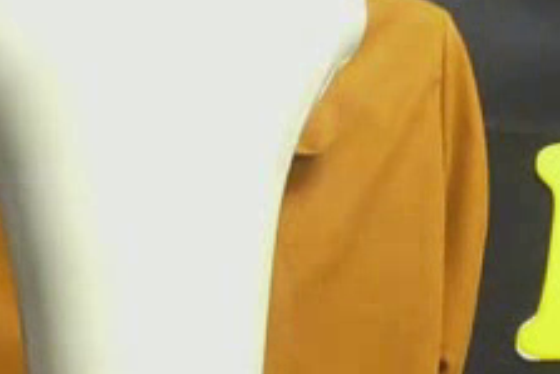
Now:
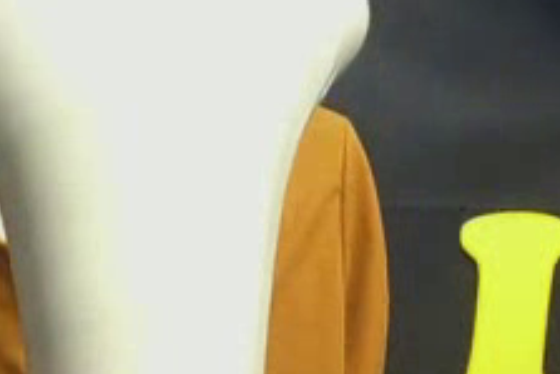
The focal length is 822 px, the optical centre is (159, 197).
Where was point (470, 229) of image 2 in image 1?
[547, 157]
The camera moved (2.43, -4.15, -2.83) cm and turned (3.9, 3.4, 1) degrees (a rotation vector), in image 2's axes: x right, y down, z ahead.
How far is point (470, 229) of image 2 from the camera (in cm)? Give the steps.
In image 1: (547, 157)
Lens distortion: too large to triangulate
Depth by eye: about 93.6 cm
